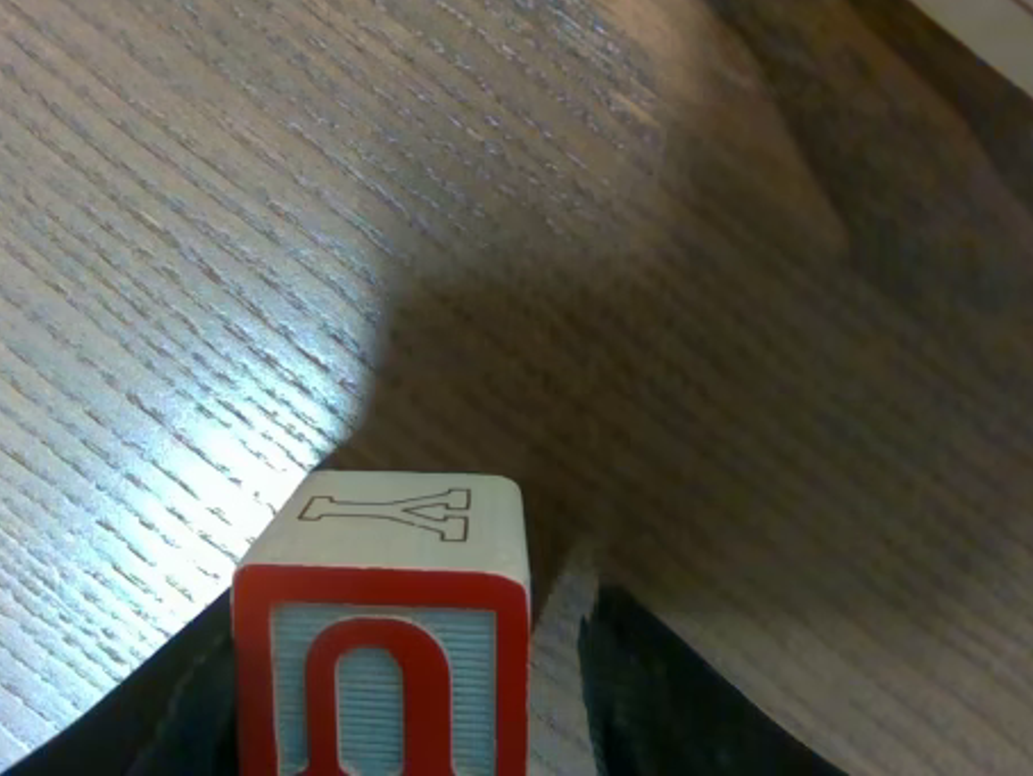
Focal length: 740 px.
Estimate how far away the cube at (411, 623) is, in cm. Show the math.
Actual span ~ 2.9 cm
Edges: (233, 623), (529, 623)
Apparent span = 529 - 233 = 296 px
Distance = focal length * actual span / apparent span = 740 * 2.9 / 296 = 7.2 cm
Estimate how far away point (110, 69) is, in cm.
9.7
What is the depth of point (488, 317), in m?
0.098
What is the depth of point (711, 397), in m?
0.096
